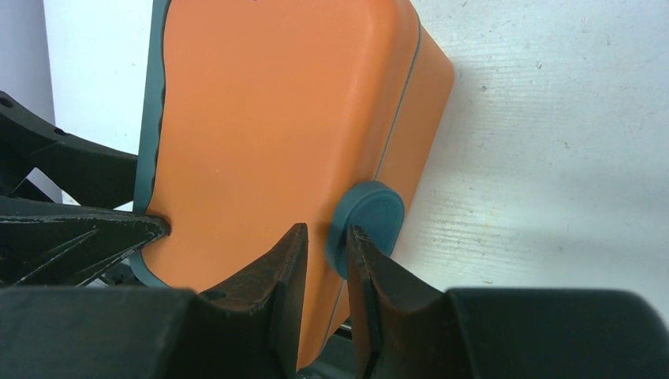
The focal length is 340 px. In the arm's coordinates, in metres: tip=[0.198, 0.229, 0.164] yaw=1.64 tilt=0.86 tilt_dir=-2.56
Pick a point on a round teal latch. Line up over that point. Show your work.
Round teal latch: at (370, 207)
Spot straight below the gripper: (330, 228)
Gap right in the picture ≈ 0.016 m
Gap up in the picture ≈ 0.010 m
Picture right, in the arm's axes = (cos(yaw), sin(yaw)) = (cos(1.64), sin(1.64)) = (-0.069, 0.998)
Picture up, in the arm's axes = (-sin(yaw), cos(yaw)) = (-0.998, -0.069)
Move = gap right · picture right + gap up · picture up = 0.016 · (-0.069, 0.998) + 0.010 · (-0.998, -0.069) = (-0.011, 0.015) m
Target = tip + move = (0.198, 0.229) + (-0.011, 0.015) = (0.187, 0.244) m
Distance to move = √((-0.011)² + 0.015²) = 0.019 m
Lined up before moving (within 0.02 m)? 0.019 < 0.02, so yes
